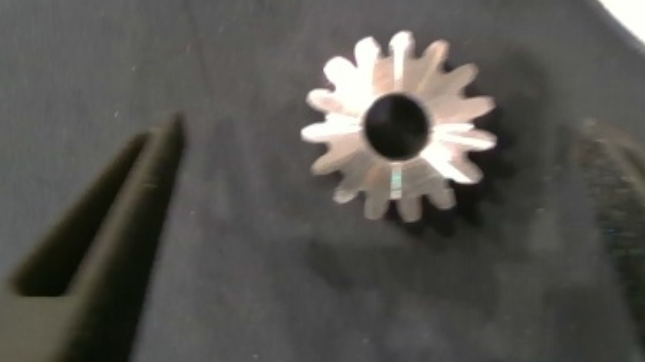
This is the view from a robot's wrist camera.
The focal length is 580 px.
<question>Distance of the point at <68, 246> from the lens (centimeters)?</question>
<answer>about 8.8 cm</answer>
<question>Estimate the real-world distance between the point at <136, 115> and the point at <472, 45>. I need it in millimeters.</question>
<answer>about 94 mm</answer>
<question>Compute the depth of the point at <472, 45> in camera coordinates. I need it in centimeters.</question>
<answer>about 14.8 cm</answer>
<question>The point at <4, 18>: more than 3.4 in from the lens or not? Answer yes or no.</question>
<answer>yes</answer>
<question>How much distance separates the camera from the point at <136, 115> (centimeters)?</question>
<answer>about 16.0 cm</answer>
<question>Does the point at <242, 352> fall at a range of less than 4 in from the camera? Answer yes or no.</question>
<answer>no</answer>
